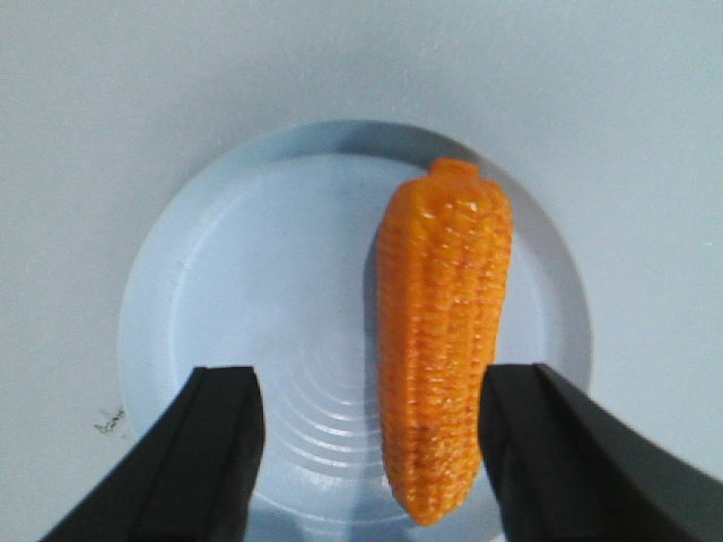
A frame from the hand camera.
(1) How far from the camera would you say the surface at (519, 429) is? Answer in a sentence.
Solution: Along the camera's viewing axis, the surface at (519, 429) is 9.0 centimeters out.
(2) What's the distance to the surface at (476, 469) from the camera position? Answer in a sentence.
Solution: In this image, the depth of the surface at (476, 469) is roughly 20.8 centimeters.
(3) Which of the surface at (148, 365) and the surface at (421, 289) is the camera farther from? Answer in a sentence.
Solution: Comparing how far the surface at (148, 365) and the surface at (421, 289) are from the camera, the farther is the surface at (148, 365).
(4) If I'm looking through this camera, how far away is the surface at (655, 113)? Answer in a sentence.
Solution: The surface at (655, 113) lies at roughly 22.1 centimeters from the camera.
